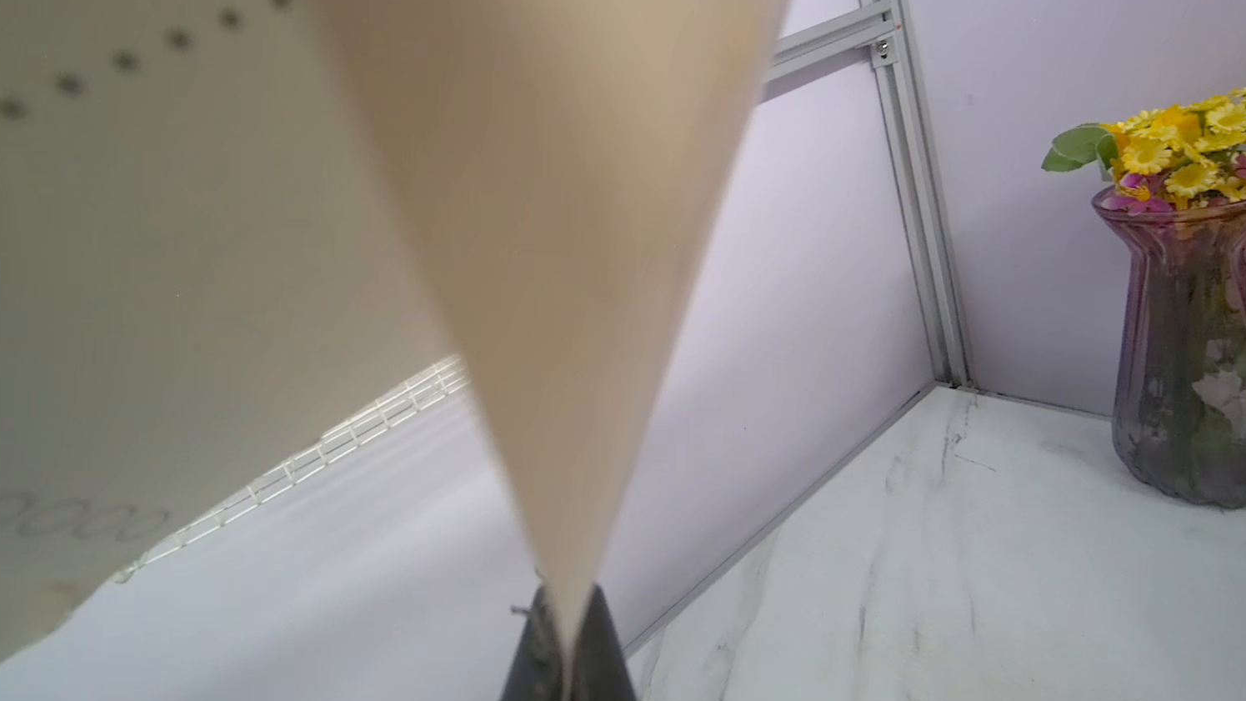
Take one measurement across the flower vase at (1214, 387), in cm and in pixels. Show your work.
Actual size ≈ 20.9 cm
Opposite edges: (1200, 208), (1224, 507)
Apparent size = √((1224 − 1200)² + (507 − 208)²) = 300 px
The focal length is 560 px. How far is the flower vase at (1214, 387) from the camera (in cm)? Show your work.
Depth = focal length × actual size / apparent size = 560 × 20.9 / 300 = 39.0 cm
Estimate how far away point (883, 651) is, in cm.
39.6
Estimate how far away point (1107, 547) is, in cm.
40.6
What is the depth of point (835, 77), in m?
0.562
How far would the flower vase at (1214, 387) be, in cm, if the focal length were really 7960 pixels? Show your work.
Depth = focal length × actual size / apparent size = 7960 × 20.9 / 300 = 554.5 cm
